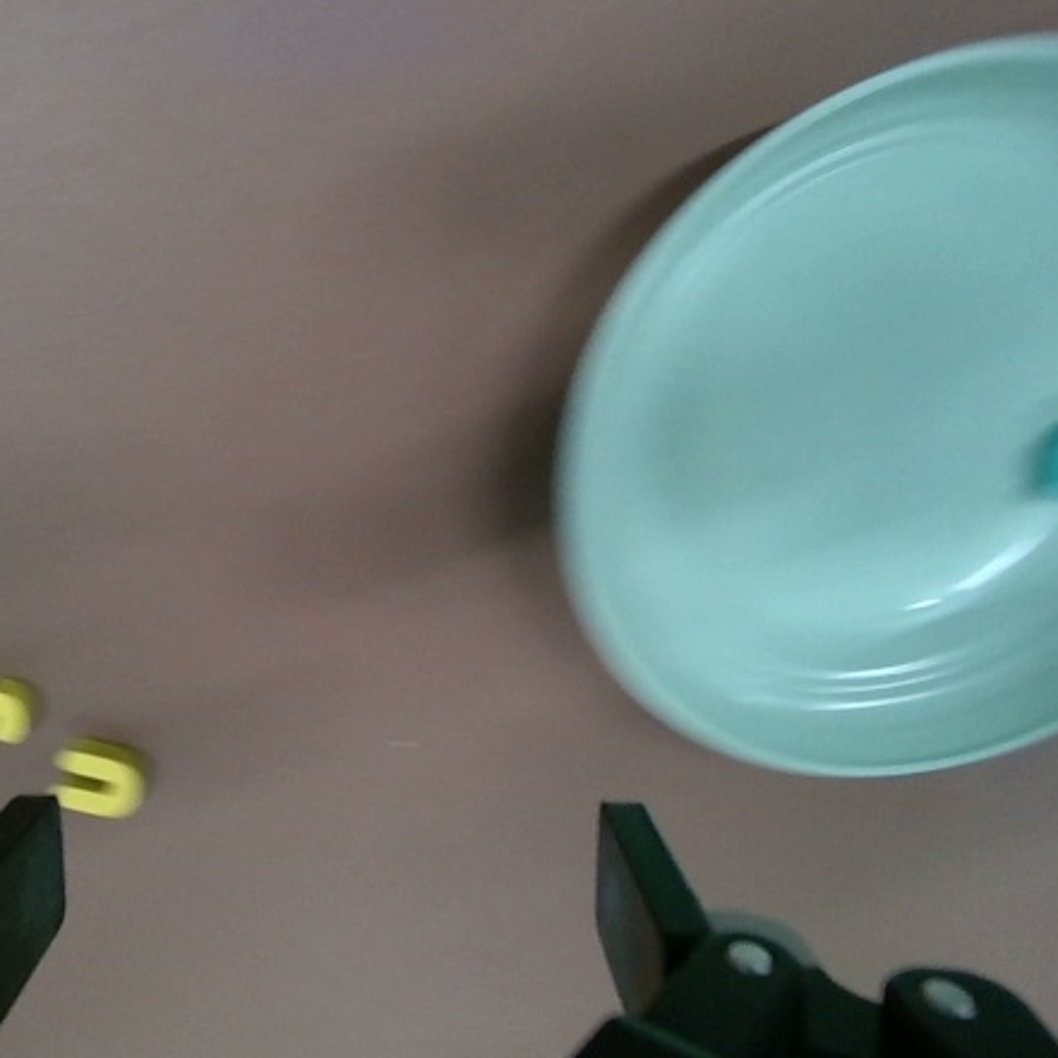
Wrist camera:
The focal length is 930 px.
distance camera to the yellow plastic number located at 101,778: 297 mm
